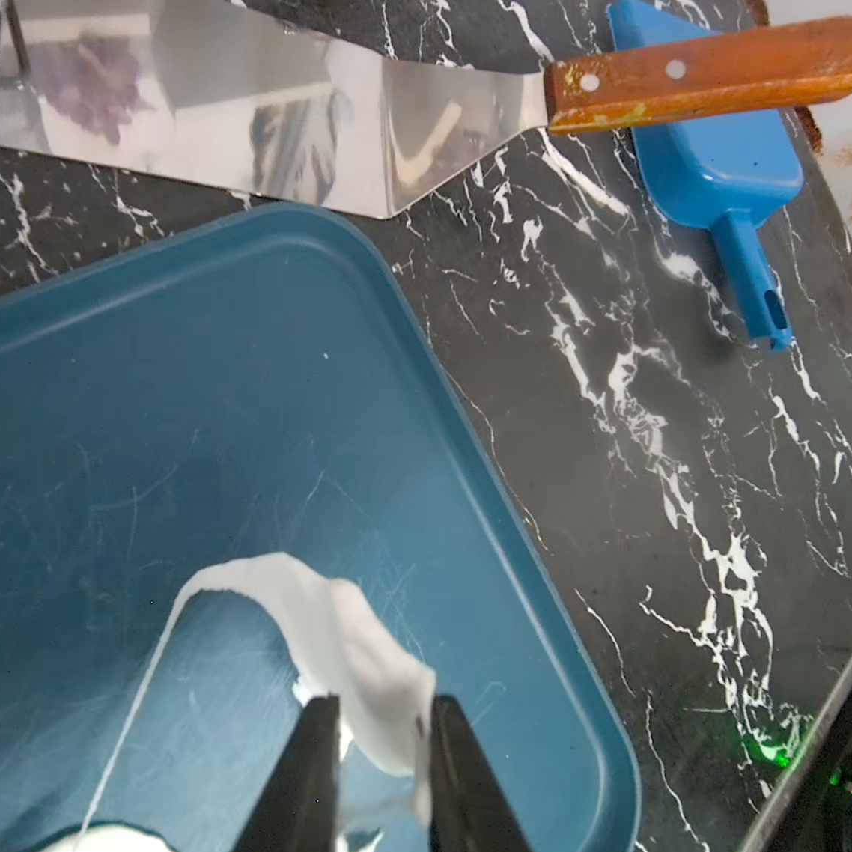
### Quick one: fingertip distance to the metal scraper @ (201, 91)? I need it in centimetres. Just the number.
19.7

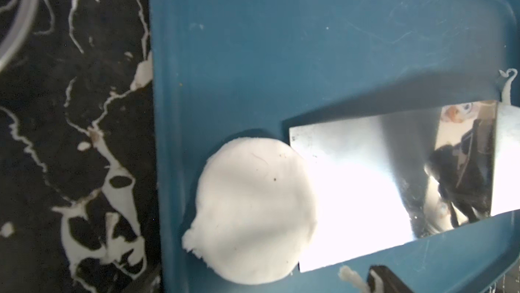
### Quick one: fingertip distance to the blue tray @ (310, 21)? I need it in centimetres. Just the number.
11.4

